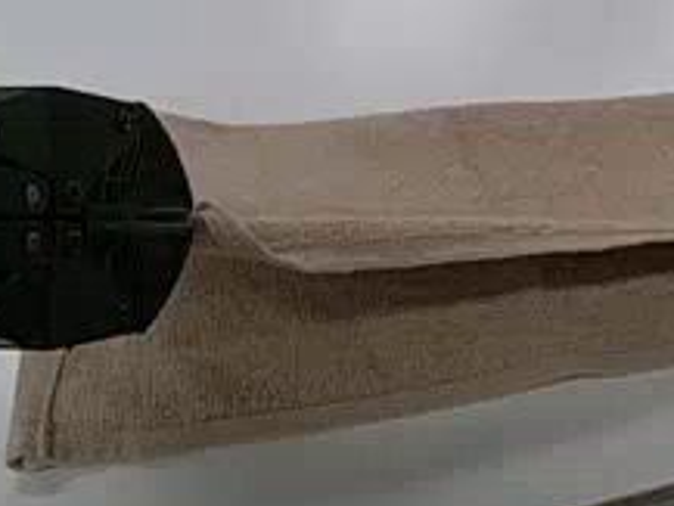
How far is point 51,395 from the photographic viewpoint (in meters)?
0.24

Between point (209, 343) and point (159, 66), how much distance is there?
20.9 cm

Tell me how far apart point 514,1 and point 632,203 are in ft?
0.81

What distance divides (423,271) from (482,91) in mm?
169

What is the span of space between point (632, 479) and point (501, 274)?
9.6 centimetres

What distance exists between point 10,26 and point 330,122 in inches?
8.46

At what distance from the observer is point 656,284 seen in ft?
0.94

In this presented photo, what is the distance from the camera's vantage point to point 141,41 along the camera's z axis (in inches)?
16.60

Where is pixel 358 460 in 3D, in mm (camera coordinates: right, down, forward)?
(8, 70, 233)

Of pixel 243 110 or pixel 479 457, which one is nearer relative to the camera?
pixel 479 457

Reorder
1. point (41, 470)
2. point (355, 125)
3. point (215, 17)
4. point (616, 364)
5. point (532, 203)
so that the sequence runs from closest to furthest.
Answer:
point (41, 470)
point (616, 364)
point (532, 203)
point (355, 125)
point (215, 17)

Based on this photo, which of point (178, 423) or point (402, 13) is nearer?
point (178, 423)

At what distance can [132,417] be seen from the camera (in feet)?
0.78

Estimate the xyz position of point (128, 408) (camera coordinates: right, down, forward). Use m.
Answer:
(-0.069, 0.052, 0.241)

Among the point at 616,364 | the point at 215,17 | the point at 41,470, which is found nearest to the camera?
the point at 41,470

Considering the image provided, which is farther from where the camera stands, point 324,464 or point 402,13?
point 402,13

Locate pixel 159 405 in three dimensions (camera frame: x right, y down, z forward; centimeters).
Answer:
(-6.0, 5.2, 24.2)

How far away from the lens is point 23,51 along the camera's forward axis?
0.41 m

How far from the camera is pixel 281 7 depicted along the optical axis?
464mm

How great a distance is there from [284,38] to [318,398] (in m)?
0.27

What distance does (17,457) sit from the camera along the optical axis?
0.23 m

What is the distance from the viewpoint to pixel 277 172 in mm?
333

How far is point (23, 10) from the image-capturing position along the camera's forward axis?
44.3 cm
